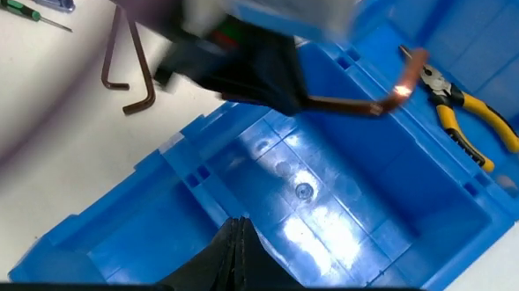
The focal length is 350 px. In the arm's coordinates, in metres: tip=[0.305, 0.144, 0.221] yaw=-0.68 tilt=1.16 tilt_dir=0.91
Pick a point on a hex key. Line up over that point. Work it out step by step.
Hex key: pixel (139, 106)
Going straight down, the gripper lands at: (256, 259)
Offset right in the picture ≈ -0.134 m
Offset up in the picture ≈ 0.168 m
Picture right, in the arm's axes = (cos(yaw), sin(yaw)) = (cos(-0.68), sin(-0.68)) = (0.778, -0.629)
Picture up, in the arm's axes = (-sin(yaw), cos(yaw)) = (0.629, 0.778)
Move = offset right × picture right + offset up × picture up = -0.134 × (0.778, -0.629) + 0.168 × (0.629, 0.778) = (0.001, 0.215) m
New position = tip + move = (0.305, 0.144) + (0.001, 0.215) = (0.306, 0.359) m
Distance to move = √(0.001² + 0.215²) = 0.215 m
Lined up before moving (within 0.02 m)? 0.215 ≥ 0.02, so no
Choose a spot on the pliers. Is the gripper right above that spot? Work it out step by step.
Pliers: pixel (446, 95)
Going straight down, the gripper lands at: (256, 259)
Offset right in the picture ≈ 0.202 m
Offset up in the picture ≈ 0.171 m
Picture right, in the arm's axes = (cos(yaw), sin(yaw)) = (cos(-0.68), sin(-0.68)) = (0.778, -0.629)
Picture up, in the arm's axes = (-sin(yaw), cos(yaw)) = (0.629, 0.778)
Move = offset right × picture right + offset up × picture up = 0.202 × (0.778, -0.629) + 0.171 × (0.629, 0.778) = (0.265, 0.006) m
New position = tip + move = (0.305, 0.144) + (0.265, 0.006) = (0.570, 0.150) m
Distance to move = √(0.265² + 0.006²) = 0.265 m
Lined up (within 0.02 m)? 0.265 ≥ 0.02, so no
